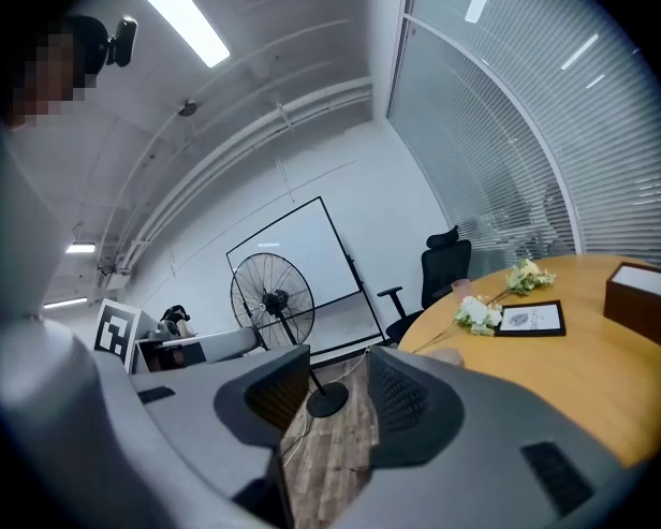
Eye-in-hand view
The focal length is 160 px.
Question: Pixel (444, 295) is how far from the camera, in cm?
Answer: about 71.2 cm

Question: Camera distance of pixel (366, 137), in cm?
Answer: about 160.5 cm

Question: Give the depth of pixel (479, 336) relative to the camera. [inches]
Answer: about 13.5 in

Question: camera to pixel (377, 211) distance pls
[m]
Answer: about 1.585 m

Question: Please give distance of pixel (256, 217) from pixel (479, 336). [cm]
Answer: about 216.5 cm

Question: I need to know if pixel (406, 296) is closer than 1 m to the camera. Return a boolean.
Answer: false

